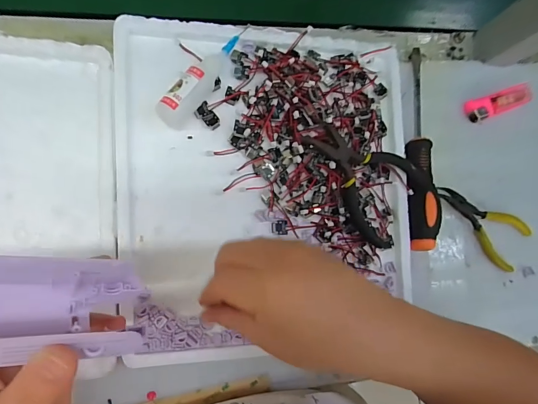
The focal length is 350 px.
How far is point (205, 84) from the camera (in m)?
0.27
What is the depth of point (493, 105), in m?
0.35
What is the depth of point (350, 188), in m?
0.29
